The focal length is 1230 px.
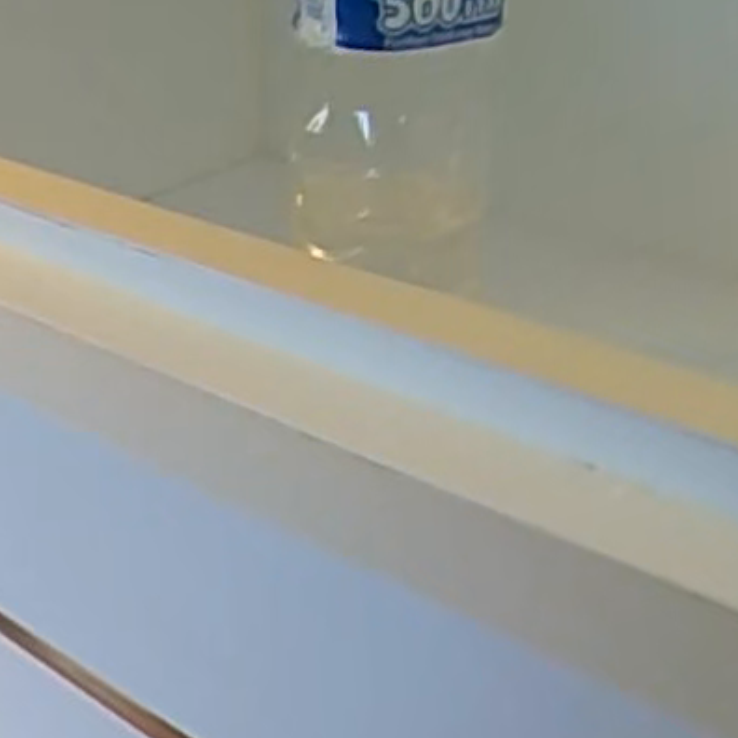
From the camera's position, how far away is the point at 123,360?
10.01 inches

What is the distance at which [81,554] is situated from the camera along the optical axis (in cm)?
40.8

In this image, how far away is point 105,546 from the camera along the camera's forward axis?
0.401 metres

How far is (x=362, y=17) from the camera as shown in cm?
32.2

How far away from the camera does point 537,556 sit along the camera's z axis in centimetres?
20.2
